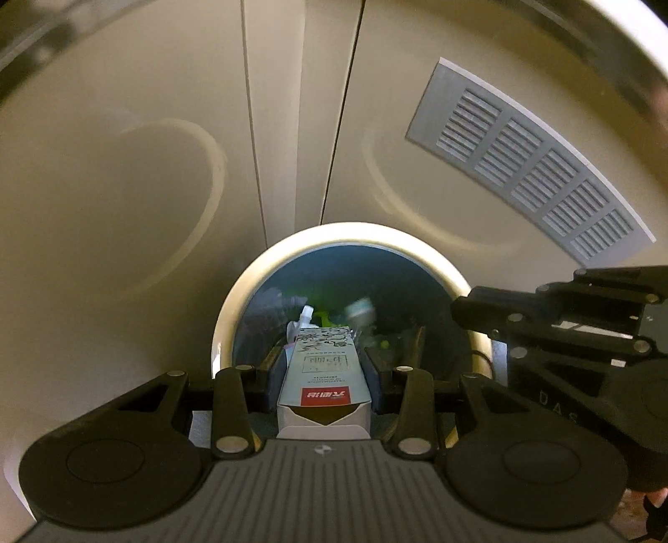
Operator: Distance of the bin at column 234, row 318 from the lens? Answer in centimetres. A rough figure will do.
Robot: Approximately 29 centimetres.
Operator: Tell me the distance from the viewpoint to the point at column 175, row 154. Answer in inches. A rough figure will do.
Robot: Close to 7 inches.
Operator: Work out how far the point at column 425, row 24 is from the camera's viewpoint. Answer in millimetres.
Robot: It's about 147 millimetres away.
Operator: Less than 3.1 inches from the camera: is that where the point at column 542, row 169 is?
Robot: no
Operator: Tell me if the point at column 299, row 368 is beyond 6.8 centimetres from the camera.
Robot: yes
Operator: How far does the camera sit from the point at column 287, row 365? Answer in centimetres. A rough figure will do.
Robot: 13 centimetres or so.
